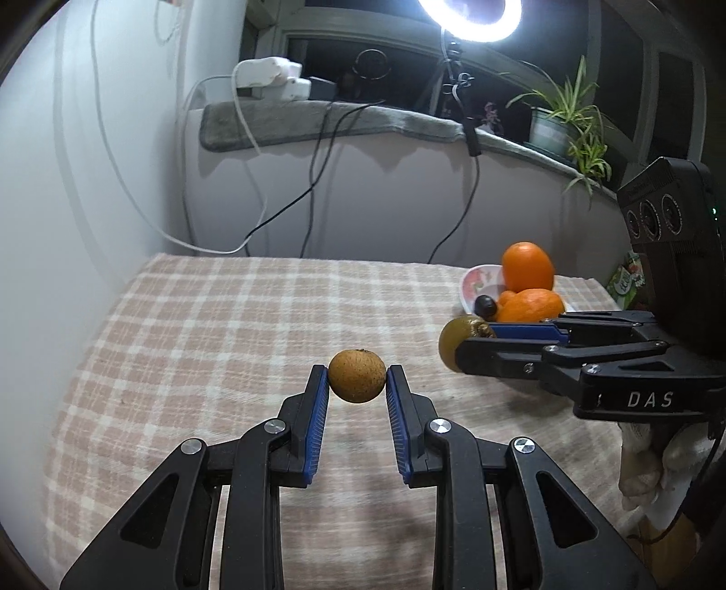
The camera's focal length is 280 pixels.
### If the robot finishes with the dark small fruit at (485,305) and moves on to the small brown round fruit at (356,375), is its sideways motion in the image to the right or left?
left

### To guide a person at the camera from the dark small fruit at (485,305) to the small brown round fruit at (356,375), do I say go right or left?
left

